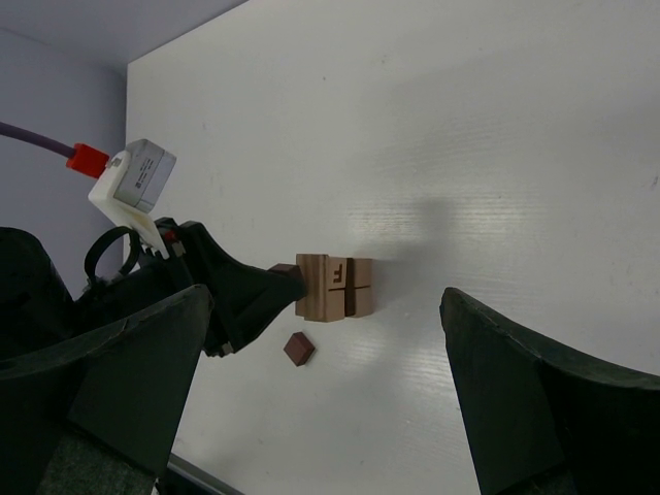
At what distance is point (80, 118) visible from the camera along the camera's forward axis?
76.4 centimetres

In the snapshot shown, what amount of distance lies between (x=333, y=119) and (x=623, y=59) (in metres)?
0.280

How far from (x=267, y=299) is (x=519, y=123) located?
26.4 cm

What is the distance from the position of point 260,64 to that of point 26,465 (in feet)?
1.861

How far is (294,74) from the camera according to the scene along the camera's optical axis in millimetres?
515

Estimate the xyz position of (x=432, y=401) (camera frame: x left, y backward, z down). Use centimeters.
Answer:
(-9.3, -39.6, 15.4)

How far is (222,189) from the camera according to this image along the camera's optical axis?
23.56 inches

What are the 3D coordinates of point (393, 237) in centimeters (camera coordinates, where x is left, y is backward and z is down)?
(-5.8, -42.5, -0.8)

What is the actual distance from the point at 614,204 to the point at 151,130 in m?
0.711

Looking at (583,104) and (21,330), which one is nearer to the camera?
(21,330)

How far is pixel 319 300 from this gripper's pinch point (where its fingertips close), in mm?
225

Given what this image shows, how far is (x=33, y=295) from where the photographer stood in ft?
0.632

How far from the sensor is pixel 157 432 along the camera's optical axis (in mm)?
109

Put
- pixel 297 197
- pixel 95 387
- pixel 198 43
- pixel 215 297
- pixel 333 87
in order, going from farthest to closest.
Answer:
pixel 198 43 → pixel 297 197 → pixel 333 87 → pixel 215 297 → pixel 95 387

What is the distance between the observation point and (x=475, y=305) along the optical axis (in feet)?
0.394

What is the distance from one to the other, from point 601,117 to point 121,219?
0.360m

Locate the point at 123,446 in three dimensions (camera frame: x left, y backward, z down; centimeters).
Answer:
(4.9, -9.2, 4.6)

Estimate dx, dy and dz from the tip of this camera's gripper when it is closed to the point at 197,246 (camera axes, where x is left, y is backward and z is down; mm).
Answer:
(90, -124, -17)

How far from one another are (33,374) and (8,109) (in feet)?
2.724

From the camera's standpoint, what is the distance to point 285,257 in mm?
519

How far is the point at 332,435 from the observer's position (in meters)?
0.469

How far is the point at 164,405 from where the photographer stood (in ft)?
0.371

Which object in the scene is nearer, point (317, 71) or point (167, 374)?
point (167, 374)

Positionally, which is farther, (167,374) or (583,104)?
(583,104)

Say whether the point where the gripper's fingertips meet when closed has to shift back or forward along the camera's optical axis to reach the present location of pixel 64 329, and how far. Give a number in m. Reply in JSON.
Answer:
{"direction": "forward", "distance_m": 0.063}

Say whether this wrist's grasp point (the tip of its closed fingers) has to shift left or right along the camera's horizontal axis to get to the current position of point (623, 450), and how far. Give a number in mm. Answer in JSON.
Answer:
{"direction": "right", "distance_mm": 45}

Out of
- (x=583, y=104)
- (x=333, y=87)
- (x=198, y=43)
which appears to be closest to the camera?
(x=583, y=104)
